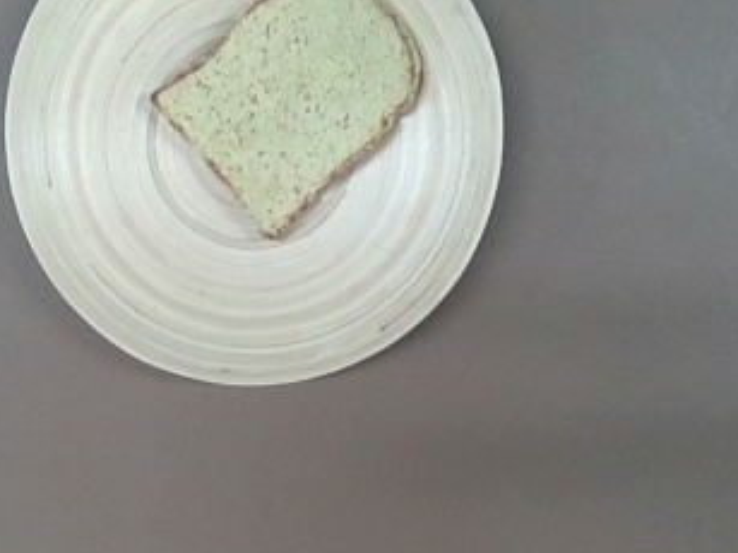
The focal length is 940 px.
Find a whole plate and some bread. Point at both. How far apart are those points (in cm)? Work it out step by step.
Whole plate: at (140, 236), depth ≈ 60.3 cm
Bread: at (311, 80), depth ≈ 56.3 cm
Gap in the image plane ≈ 13.9 cm
Depth gap = 60.3 - 56.3 = 4.0 cm
Total distance = sqrt(gap in the image plane^2 + depth gap^2) = sqrt(13.9^2 + 4.0^2) = 14.5 cm
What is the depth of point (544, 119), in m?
0.597
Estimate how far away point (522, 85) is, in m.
0.594
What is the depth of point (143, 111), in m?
0.592
